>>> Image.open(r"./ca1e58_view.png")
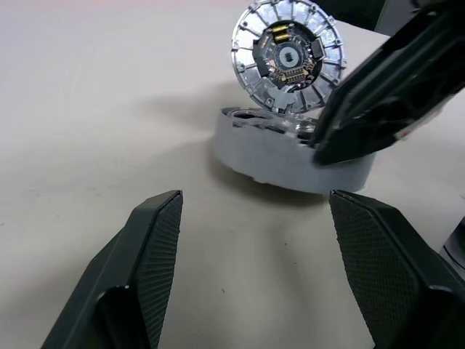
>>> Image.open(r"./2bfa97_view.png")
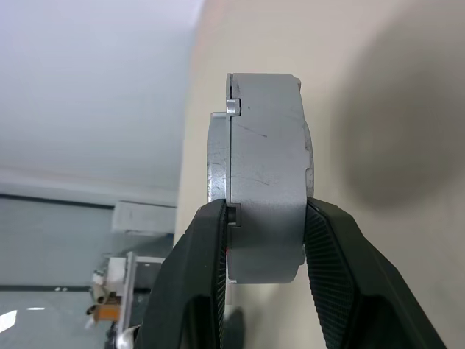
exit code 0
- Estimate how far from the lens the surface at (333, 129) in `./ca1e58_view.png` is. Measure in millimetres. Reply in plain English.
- Close to 118 mm.
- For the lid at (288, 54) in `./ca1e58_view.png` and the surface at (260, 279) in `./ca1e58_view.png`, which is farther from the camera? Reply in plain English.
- The lid at (288, 54) in `./ca1e58_view.png` is further away.
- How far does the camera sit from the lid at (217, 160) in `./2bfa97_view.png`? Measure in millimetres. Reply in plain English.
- It's 98 mm away.
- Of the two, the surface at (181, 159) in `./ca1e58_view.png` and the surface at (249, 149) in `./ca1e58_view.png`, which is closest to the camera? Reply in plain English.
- It looks like the surface at (249, 149) in `./ca1e58_view.png` is nearer.
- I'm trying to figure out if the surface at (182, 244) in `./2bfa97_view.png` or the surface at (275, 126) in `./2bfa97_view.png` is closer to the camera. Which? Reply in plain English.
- It looks like the surface at (182, 244) in `./2bfa97_view.png` is nearer.
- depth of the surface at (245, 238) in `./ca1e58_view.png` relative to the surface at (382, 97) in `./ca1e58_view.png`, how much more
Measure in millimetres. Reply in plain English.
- 28 mm, approximately.
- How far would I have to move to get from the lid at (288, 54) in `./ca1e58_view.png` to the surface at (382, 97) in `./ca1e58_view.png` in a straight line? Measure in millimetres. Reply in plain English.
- I'd say 76 mm.
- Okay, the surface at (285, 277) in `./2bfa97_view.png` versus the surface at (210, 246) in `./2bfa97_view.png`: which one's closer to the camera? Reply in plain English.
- Pretty sure it's the surface at (210, 246) in `./2bfa97_view.png`.
